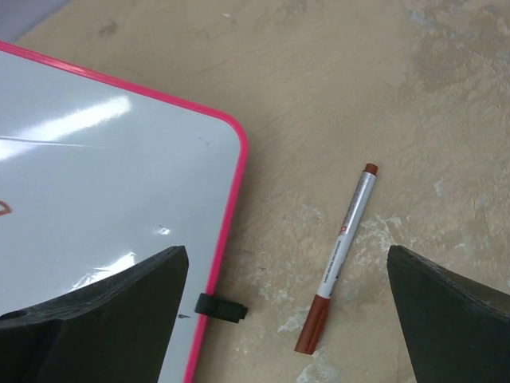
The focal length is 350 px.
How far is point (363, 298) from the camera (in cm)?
23.9
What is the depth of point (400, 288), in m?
0.132
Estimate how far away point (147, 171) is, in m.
0.229
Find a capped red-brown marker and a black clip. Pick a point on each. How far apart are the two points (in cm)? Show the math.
Capped red-brown marker: at (339, 255), depth ≈ 24.2 cm
Black clip: at (220, 306), depth ≈ 23.2 cm
Difference across the image ≈ 8.8 cm
Depth difference = 24.2 - 23.2 = 1.0 cm
Straight-line distance = sqrt(difference across the image^2 + depth difference^2) = sqrt(8.8^2 + 1.0^2) = 8.9 cm
